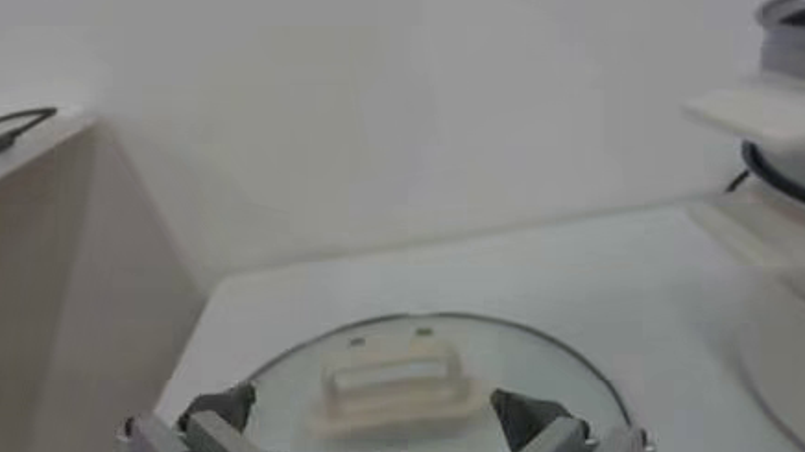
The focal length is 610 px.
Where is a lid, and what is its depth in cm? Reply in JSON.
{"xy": [379, 390], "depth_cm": 36.6}
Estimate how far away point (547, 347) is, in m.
0.44
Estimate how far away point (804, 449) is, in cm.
32.5
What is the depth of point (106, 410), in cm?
73.8
